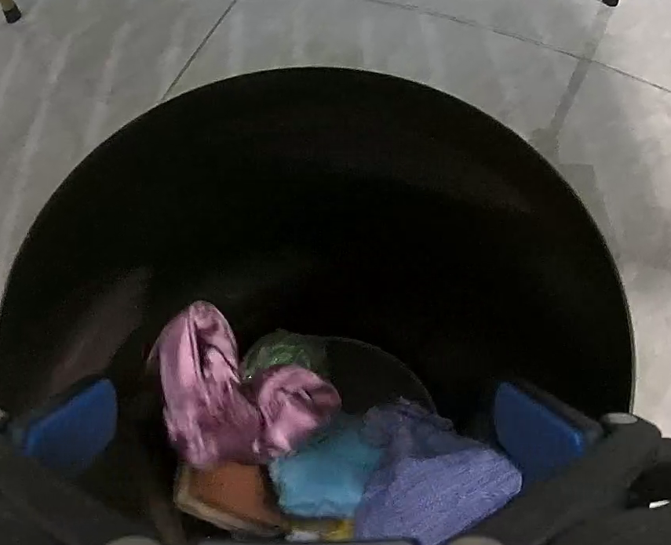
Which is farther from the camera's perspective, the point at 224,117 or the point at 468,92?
the point at 468,92

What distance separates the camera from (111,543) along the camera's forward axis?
0.194 ft

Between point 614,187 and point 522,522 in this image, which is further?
point 614,187

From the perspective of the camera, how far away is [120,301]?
26.0 centimetres

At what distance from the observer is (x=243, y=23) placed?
643mm

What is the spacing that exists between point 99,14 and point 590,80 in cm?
61.8

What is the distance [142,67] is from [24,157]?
0.169 meters

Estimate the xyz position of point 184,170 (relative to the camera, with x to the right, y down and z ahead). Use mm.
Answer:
(-67, -45, 248)

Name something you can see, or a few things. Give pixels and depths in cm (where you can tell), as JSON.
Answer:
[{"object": "black round trash bin", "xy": [462, 182], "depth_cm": 25.1}, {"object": "crumpled pink satin cloth", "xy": [227, 403]}]

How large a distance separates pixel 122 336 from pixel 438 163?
16.9 cm

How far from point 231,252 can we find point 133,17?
50.7 centimetres

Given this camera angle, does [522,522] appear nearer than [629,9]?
Yes

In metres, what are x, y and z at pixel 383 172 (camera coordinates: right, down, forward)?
(0.023, -0.046, 0.270)

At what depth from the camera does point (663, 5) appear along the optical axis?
68.9 cm

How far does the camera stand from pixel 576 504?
0.223 feet

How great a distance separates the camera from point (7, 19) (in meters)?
0.664

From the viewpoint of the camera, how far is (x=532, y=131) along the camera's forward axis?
0.572 m

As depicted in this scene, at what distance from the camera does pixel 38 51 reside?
2.078ft
